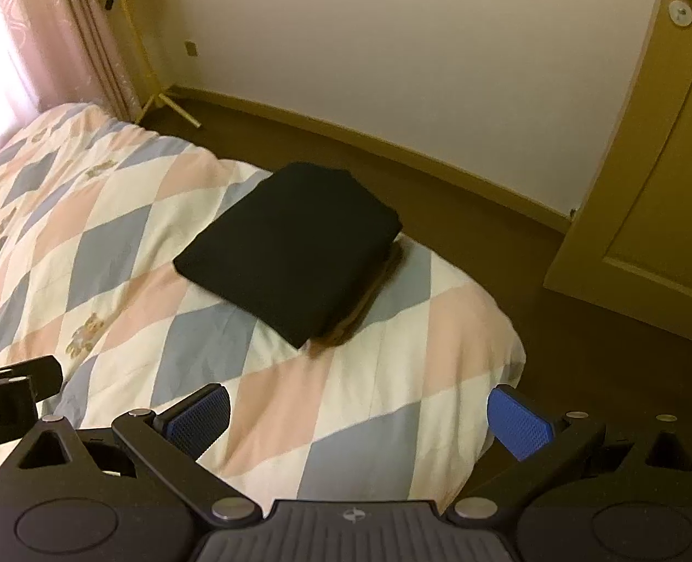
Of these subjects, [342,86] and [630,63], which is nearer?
[630,63]

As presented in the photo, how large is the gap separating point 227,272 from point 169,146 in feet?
1.31

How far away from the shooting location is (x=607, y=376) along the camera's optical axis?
99.2 centimetres

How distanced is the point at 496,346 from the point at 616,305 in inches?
34.88

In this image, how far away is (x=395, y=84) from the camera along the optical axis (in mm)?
1307

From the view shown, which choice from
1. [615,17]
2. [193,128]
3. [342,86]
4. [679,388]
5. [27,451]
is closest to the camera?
[27,451]

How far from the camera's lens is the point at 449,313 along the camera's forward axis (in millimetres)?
505

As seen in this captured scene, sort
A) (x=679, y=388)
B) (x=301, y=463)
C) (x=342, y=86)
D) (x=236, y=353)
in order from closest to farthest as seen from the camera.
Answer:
(x=301, y=463) → (x=236, y=353) → (x=679, y=388) → (x=342, y=86)

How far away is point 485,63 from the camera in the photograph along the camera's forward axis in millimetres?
1054

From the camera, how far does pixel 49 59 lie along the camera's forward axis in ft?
4.13

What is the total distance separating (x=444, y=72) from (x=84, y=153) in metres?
1.06

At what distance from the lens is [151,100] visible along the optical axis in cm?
175.6

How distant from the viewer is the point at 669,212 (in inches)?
30.38

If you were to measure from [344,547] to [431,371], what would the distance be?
0.43 metres

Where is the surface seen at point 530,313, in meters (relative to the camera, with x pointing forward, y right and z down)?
(1.145, 0.552, 0.094)

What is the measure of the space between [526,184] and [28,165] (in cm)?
155.3

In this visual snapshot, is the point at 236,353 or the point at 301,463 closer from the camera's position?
the point at 301,463

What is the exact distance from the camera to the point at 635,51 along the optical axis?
72.9cm

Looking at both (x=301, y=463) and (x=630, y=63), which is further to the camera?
(x=630, y=63)

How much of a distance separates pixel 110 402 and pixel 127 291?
7.11 inches

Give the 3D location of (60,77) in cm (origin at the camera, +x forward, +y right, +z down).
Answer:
(135.7, -130.0, -93.3)

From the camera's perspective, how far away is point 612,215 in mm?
867

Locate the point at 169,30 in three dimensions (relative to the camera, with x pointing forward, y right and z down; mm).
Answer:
(1652, -898, -1266)
